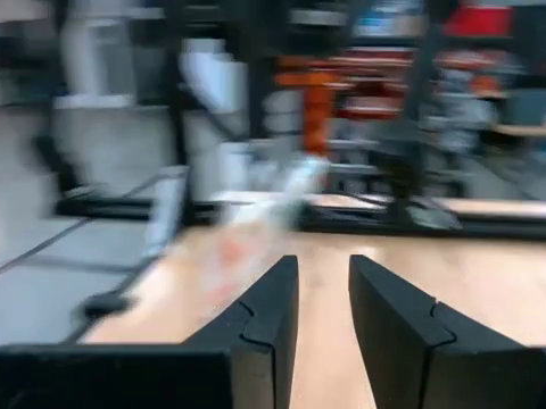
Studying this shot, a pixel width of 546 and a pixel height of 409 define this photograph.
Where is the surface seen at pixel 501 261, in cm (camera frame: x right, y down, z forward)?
(32.9, 8.3, 51.1)

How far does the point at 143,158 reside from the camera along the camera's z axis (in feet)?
12.56

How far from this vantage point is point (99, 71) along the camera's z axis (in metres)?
5.04

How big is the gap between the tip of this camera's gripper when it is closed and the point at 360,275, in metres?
0.02

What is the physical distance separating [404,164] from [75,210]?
59.2 centimetres

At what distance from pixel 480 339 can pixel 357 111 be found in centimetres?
232.8

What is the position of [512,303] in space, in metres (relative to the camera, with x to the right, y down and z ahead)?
(0.286, 0.119, 0.421)

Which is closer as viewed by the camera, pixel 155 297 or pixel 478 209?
pixel 155 297

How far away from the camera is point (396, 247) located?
56.6cm

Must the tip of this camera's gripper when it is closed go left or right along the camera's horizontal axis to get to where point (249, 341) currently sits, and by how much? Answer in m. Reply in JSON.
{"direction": "left", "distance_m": 0.019}

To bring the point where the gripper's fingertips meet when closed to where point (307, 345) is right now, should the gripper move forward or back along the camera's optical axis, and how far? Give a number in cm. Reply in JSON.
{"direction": "forward", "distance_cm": 26.5}

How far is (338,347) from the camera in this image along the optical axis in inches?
14.56

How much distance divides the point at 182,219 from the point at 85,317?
246 millimetres

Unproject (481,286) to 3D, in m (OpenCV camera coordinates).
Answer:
(0.269, 0.106, 0.458)

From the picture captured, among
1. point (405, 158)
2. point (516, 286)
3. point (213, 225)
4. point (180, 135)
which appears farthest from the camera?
point (213, 225)

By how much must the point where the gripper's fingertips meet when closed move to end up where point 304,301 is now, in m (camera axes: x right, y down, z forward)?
(0.024, 0.100, 0.336)

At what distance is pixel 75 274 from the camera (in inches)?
81.81

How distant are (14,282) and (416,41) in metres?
2.30

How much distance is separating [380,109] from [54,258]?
2191mm

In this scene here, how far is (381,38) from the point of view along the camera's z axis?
202.4 centimetres

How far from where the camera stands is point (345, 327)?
15.61 inches

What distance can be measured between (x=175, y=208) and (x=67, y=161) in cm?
22.7

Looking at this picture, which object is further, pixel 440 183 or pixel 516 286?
pixel 440 183

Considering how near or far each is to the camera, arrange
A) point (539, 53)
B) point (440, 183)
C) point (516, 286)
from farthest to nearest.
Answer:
point (539, 53) → point (440, 183) → point (516, 286)

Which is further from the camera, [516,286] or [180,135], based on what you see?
[180,135]

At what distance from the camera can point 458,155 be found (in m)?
2.10

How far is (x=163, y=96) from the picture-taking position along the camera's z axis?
57.6 cm
